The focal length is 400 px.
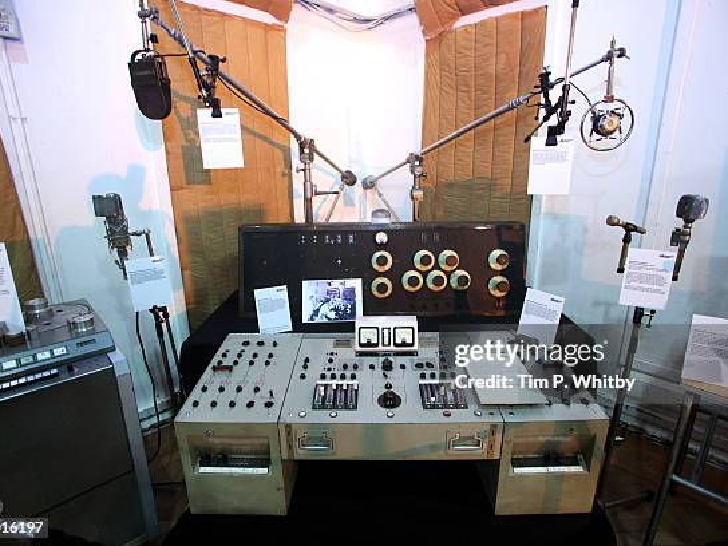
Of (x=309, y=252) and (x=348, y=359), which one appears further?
(x=309, y=252)

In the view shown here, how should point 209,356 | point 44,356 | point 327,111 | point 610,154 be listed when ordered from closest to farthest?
point 44,356 → point 209,356 → point 610,154 → point 327,111

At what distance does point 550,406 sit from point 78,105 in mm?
1869

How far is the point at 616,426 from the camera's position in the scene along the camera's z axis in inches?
53.8

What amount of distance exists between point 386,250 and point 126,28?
1302 millimetres

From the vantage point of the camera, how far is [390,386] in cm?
110

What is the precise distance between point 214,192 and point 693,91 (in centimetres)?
196

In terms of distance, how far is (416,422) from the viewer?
3.18 ft

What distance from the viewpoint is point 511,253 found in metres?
1.54

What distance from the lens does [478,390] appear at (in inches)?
41.5

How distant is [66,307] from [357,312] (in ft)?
3.18

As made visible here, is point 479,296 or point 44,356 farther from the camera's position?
point 479,296

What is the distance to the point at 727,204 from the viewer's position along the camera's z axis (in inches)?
59.1

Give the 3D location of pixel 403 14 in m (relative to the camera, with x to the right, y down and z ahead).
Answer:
(0.21, -1.39, 2.16)

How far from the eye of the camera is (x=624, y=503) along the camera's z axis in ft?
4.82

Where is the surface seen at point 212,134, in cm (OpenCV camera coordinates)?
(-50, -46, 132)

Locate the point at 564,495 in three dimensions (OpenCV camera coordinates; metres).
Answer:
(0.51, 0.57, 1.03)

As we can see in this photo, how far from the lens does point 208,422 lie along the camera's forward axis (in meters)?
0.99

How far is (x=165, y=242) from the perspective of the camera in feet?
5.82

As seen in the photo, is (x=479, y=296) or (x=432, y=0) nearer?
(x=479, y=296)

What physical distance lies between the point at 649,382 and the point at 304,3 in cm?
246

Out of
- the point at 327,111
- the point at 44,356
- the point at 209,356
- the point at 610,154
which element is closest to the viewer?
the point at 44,356

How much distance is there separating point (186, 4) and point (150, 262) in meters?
1.13
